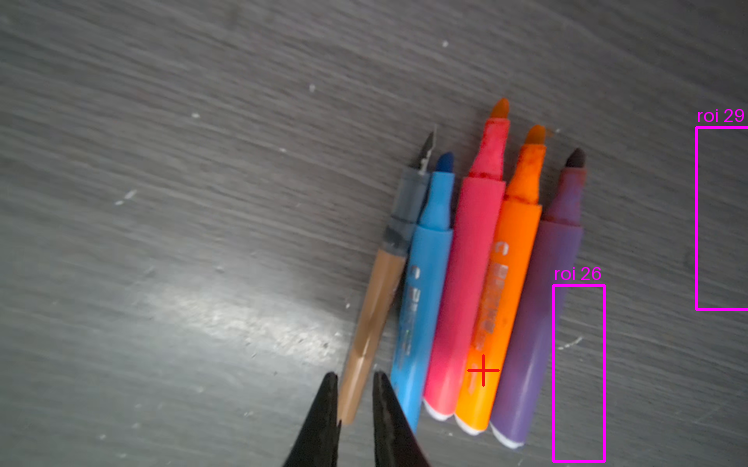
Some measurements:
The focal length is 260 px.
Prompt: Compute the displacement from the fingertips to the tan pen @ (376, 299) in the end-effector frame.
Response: right: 0.5 cm / up: 1.9 cm / forward: 2.2 cm

